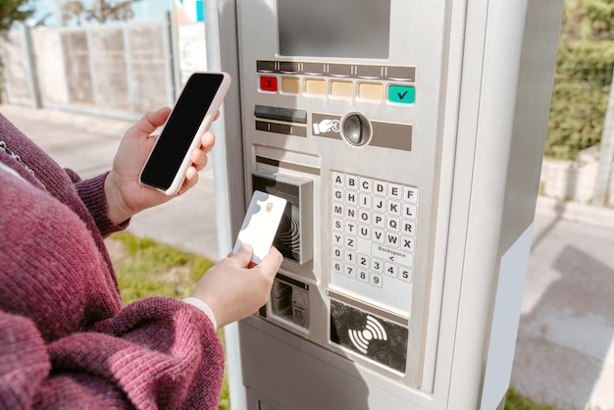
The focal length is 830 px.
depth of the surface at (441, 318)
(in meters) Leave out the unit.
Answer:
0.887
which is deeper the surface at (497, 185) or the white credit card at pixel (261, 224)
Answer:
white credit card at pixel (261, 224)
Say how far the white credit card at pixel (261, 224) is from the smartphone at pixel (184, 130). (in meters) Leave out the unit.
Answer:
0.138
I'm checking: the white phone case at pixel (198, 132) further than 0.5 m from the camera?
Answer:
Yes
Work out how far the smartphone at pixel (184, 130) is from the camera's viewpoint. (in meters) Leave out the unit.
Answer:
0.941
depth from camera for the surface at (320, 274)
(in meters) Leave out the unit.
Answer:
0.984
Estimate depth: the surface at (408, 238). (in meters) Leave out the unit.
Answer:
0.888
